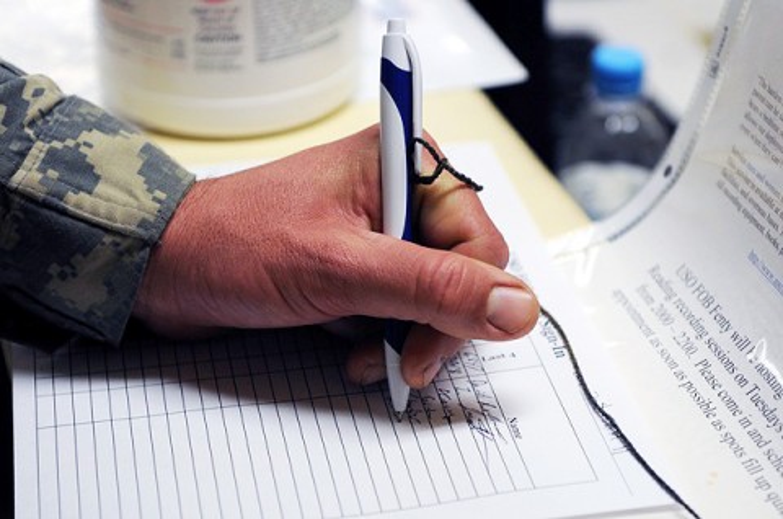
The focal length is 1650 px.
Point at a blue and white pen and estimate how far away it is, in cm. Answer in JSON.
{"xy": [397, 170], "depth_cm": 55.2}
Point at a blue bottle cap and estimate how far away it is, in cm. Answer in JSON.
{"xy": [617, 70], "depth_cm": 88.2}
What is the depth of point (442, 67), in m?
0.75
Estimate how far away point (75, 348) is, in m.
0.58
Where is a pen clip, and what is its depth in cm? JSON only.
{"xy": [415, 102], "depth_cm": 54.8}
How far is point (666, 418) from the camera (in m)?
0.56
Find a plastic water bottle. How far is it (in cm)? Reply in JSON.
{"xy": [610, 136], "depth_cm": 98.7}
